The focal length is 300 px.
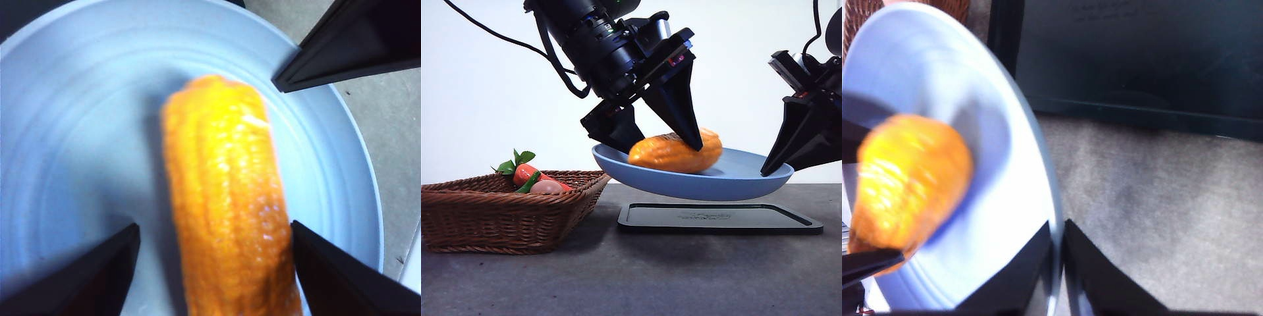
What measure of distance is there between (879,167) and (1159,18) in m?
0.168

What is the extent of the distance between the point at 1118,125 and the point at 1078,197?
0.193 ft

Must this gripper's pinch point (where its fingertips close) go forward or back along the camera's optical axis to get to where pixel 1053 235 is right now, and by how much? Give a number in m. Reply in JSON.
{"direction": "back", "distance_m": 0.025}

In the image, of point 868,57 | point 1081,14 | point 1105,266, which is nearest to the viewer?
point 1105,266

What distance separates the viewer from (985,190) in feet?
0.469

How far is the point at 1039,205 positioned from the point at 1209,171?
0.317ft

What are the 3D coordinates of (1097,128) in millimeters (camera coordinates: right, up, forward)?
(27, 20, 204)

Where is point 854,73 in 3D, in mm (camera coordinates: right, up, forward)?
(-116, 48, 169)

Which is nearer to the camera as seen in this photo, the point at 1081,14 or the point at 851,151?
the point at 851,151

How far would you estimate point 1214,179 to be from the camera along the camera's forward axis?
15.8cm

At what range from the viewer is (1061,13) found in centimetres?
22.3

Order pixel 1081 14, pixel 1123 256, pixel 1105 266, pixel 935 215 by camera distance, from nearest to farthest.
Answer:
pixel 1105 266 → pixel 935 215 → pixel 1123 256 → pixel 1081 14

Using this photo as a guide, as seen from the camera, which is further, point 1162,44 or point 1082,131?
point 1082,131

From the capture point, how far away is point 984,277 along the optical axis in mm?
146

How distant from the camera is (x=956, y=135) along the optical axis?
5.57 inches

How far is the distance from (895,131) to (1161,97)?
14.1cm

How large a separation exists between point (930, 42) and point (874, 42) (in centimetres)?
3.8

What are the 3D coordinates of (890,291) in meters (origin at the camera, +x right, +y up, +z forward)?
(-0.099, -0.080, 0.176)

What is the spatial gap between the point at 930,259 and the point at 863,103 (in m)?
0.102

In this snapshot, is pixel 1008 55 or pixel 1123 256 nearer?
pixel 1123 256

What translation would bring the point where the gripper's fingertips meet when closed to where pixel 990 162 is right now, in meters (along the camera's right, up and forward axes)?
(-0.032, 0.027, 0.015)

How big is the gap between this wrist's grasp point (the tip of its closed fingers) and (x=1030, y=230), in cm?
1.3

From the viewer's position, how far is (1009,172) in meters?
0.132

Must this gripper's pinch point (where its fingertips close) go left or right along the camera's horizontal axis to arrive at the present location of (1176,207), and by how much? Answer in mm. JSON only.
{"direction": "right", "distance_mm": 67}

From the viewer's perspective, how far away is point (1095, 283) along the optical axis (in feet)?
0.244

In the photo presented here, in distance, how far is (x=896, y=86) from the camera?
17.0 cm

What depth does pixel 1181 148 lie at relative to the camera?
16.9 centimetres
